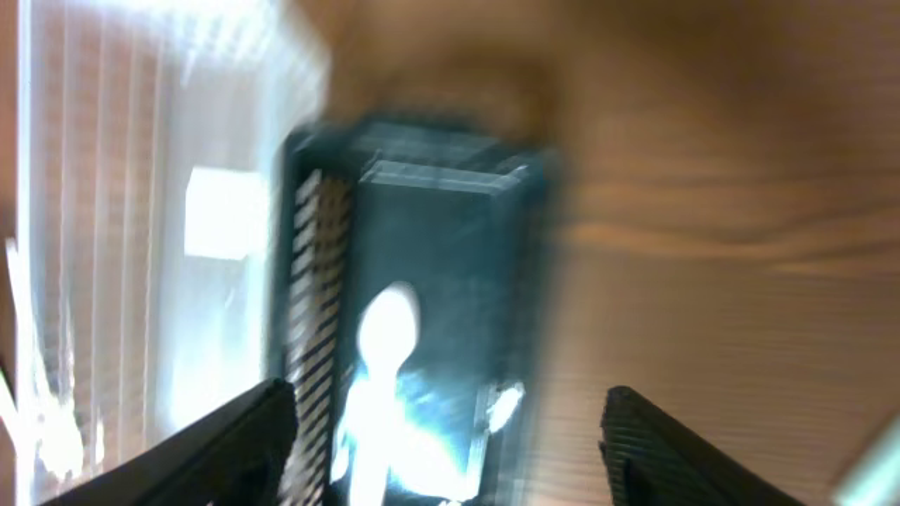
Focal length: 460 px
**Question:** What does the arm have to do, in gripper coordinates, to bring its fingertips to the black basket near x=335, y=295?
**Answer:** The gripper should go 0.070 m to the left, 0.074 m down and 0.177 m forward.

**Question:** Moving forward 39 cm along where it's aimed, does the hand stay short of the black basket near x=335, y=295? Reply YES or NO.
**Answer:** NO

